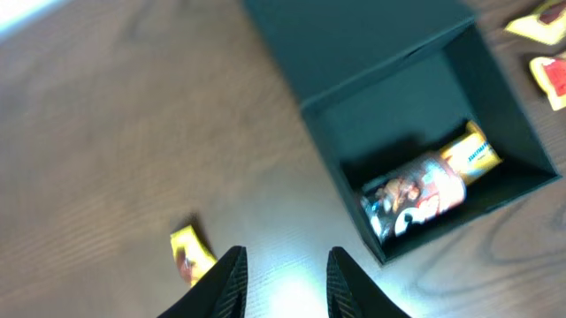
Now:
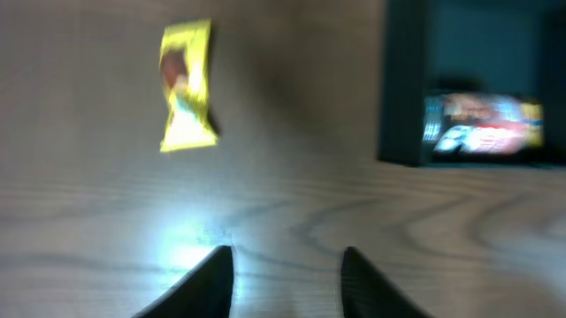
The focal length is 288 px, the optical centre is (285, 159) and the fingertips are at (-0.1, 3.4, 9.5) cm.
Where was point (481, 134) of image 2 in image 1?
[422, 208]
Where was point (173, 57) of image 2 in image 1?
[180, 257]
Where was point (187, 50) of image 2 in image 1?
[185, 250]
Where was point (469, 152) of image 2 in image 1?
[423, 221]
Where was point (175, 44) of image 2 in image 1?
[178, 247]
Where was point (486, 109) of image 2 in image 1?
[417, 185]
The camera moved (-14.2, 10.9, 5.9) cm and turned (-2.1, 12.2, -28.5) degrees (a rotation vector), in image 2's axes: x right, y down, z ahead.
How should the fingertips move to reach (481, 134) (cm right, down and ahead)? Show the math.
Same point in image 1: (422, 208)
Lens distortion: small
Without the rotation = (422, 208) rotated by (2.1, -12.2, 28.5) degrees = (321, 236)
Disparity in x = 321 − 481 = -160 px
Pixels from centre = 321 − 285 = 36 px
Depth = (focal length × move right − pixels from centre × move ahead) / disparity = (288 × (-14.2) − 36 × 5.9) / (-160) = (-4089.6 − 212.4) / (-160) = -4302 / (-160) = 26.9 cm
Right of the camera ≈ 18.5 cm
Down from the camera ≈ -2.4 cm
Offset = (right, down, depth) − fingertips = (18.5, -2.4, 26.9) − (-0.1, 3.4, 9.5) = (18.6, -5.8, 17.4) cm
Between the fingers? no
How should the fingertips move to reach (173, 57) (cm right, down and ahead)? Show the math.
Same point in image 1: (180, 257)
Lens distortion: small
Without the rotation = (180, 257) rotated by (2.1, -12.2, 28.5) degrees = (70, 172)
Disparity in y = 172 − 57 = 115 px
Pixels from centre = 172 − 159 = 13 px
Depth = (focal length × move down − pixels from centre × move ahead) / disparity = (288 × 10.9 − 13 × 5.9) / 115 = (3139.2 − 76.7) / 115 = 3062.5 / 115 = 26.6 cm
Right of the camera = (x − centre x) × depth / focal length = (173 − 285) × 26.6 / 288 = -10.3 cm
Down from the camera = (y − centre y) × depth / focal length = (57 − 159) × 26.6 / 288 = -9.4 cm
Offset = (right, down, depth) − fingertips = (-10.3, -9.4, 26.6) − (-0.1, 3.4, 9.5) = (-10.2, -12.8, 17.1) cm
Between the fingers? no
